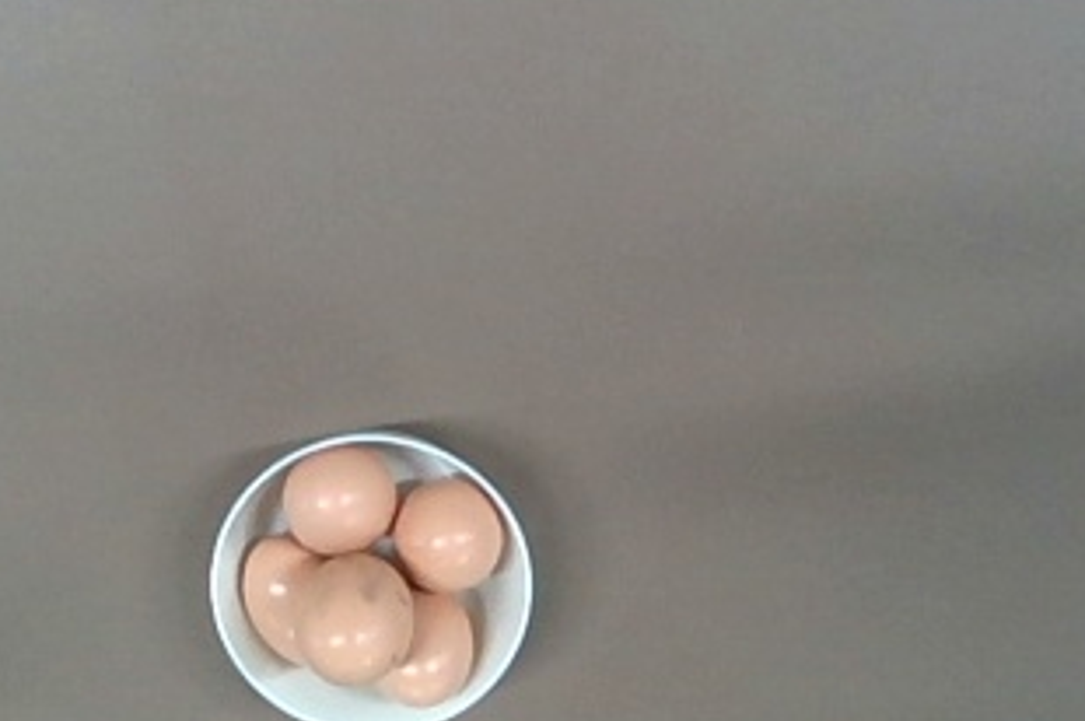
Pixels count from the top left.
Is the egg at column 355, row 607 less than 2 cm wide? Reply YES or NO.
NO
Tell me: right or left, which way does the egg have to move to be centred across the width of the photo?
Right
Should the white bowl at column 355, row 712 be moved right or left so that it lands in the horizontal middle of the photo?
Right
